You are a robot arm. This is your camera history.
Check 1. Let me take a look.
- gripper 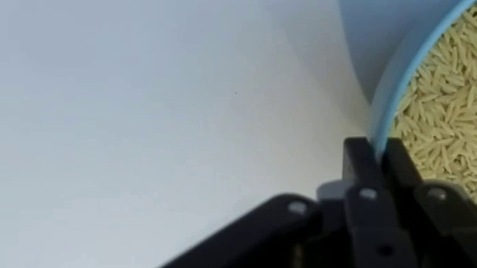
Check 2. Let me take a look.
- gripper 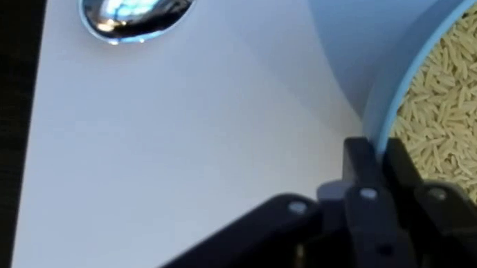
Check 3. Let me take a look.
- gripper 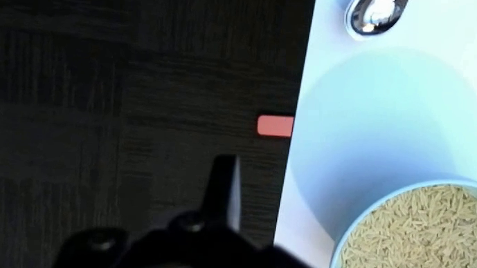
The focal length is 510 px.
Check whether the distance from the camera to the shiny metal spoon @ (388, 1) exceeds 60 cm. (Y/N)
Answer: N
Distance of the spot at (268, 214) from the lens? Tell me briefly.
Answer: The camera is 109.0 cm from the spot at (268, 214).
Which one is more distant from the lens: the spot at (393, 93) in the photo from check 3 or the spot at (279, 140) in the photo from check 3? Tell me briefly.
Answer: It would be the spot at (279, 140) in the photo from check 3.
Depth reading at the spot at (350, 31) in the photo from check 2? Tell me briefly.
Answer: Looks like 23.6 cm.
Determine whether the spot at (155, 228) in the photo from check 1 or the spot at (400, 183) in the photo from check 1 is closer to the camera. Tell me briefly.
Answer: The spot at (400, 183) in the photo from check 1 is in front.
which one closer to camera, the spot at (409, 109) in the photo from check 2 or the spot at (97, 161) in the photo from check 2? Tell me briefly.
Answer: The spot at (409, 109) in the photo from check 2, it seems.
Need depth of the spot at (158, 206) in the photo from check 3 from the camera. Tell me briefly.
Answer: 109.1 cm, roughly.
